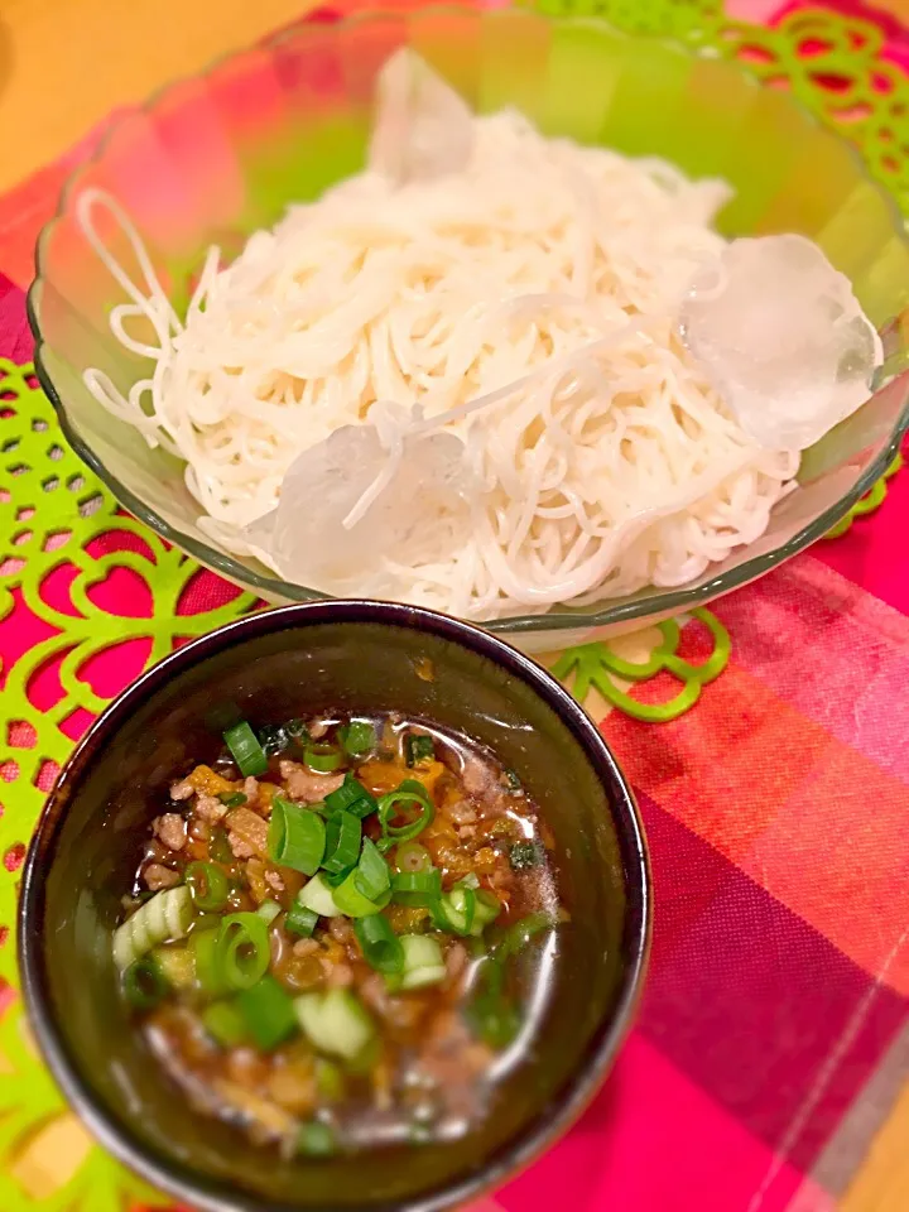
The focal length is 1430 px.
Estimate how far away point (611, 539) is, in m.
0.319
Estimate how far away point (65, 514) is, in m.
0.341
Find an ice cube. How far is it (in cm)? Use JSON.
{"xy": [386, 520], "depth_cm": 31.8}
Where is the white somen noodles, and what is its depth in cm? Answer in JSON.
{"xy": [452, 344], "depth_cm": 34.9}
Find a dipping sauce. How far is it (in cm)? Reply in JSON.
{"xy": [341, 931], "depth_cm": 26.4}
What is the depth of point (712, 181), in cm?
39.6
